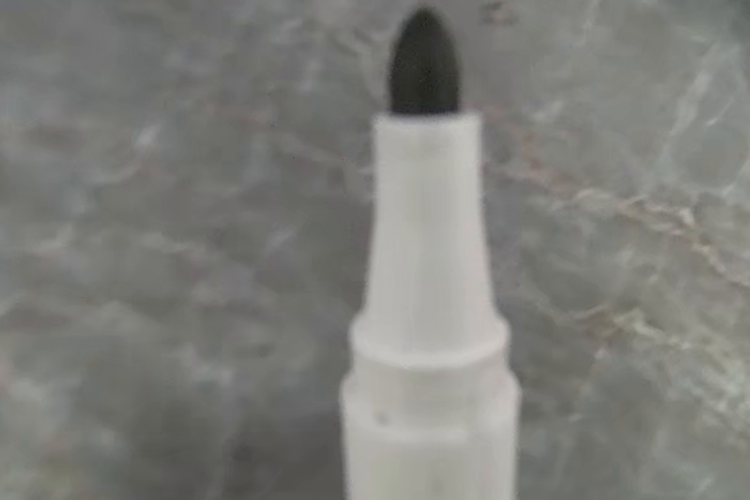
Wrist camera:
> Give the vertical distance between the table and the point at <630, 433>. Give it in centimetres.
0.0cm.
